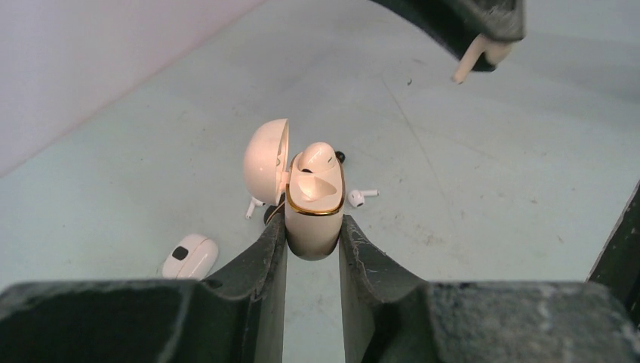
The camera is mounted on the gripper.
what depth is point [434, 70] at
Answer in centimeters. About 43.0 cm.
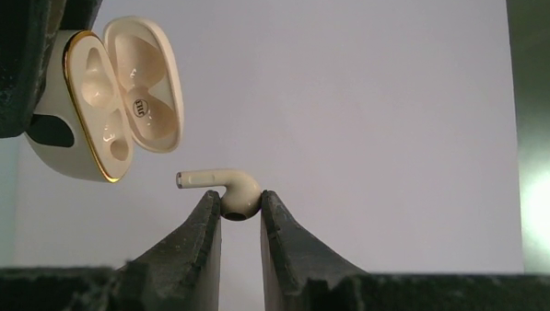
what depth is point [346, 79] at
Answer in centimeters. About 73.2 cm.
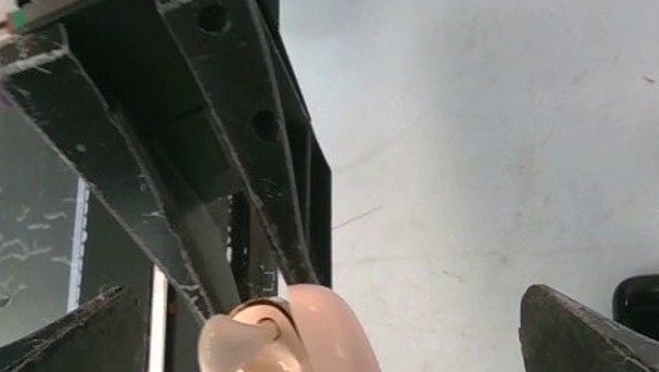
what depth is point [198, 122] at
Answer in centimeters. About 20.6 cm.
